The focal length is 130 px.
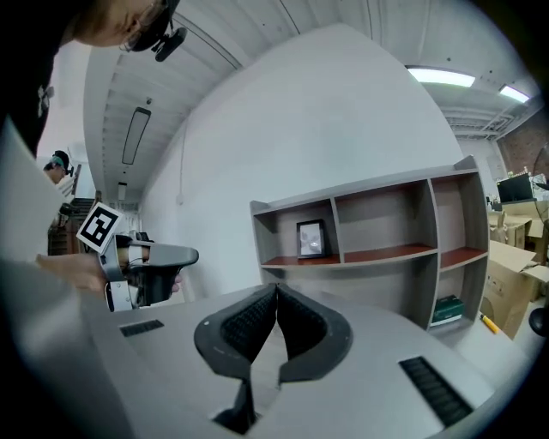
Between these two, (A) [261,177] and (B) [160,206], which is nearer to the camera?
(A) [261,177]

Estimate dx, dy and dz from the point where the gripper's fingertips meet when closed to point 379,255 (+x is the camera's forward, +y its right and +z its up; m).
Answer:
(0.238, 0.338, -0.062)

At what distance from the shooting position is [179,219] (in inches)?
44.19

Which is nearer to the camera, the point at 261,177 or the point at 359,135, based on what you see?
the point at 359,135

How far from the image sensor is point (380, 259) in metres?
0.31

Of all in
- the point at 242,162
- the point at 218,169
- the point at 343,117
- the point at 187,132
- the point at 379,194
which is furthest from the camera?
the point at 187,132

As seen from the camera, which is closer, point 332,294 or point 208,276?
point 332,294

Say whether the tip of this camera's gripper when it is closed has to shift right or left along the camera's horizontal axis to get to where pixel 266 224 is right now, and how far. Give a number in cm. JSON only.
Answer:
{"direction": "left", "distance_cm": 3.9}

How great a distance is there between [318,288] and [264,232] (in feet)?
1.13

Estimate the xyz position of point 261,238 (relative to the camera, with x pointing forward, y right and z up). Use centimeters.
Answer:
(53.6, -6.4, -8.2)

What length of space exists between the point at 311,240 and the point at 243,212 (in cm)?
41.2

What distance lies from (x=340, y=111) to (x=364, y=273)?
2.339 ft

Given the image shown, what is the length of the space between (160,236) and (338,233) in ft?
7.02

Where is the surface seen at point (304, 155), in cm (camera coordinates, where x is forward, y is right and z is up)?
(55.0, 13.0, 29.1)

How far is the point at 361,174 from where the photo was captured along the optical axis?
1.450ft

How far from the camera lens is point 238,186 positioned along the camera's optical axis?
734mm

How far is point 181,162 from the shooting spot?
116.4 centimetres

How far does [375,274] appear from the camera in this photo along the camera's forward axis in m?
0.41

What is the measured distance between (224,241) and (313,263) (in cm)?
59.1

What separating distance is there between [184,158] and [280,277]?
58.30 inches

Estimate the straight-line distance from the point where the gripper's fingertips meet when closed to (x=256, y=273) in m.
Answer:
0.63

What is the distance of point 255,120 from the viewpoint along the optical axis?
691 millimetres

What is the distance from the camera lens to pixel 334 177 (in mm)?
493

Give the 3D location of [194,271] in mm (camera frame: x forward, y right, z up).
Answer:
(993, -730, -464)

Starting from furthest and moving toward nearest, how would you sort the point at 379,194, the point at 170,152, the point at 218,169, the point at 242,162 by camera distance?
the point at 170,152 > the point at 218,169 > the point at 242,162 > the point at 379,194

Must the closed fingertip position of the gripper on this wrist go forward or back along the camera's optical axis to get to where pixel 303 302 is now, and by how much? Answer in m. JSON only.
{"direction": "back", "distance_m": 0.030}

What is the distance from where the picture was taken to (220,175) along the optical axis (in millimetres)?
817
